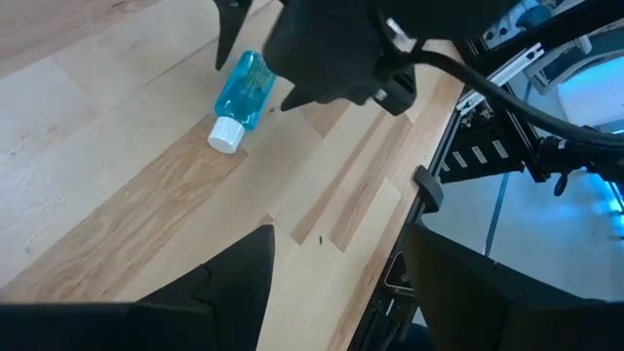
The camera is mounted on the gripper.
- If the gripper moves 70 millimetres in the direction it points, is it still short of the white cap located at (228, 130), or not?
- Yes
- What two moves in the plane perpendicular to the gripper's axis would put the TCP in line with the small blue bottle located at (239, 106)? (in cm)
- It's 7.0 centimetres left and 2.4 centimetres up.
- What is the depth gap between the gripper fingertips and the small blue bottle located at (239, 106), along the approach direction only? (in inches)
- About 6.2 inches along the axis.
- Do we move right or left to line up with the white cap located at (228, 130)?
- Left, I think.
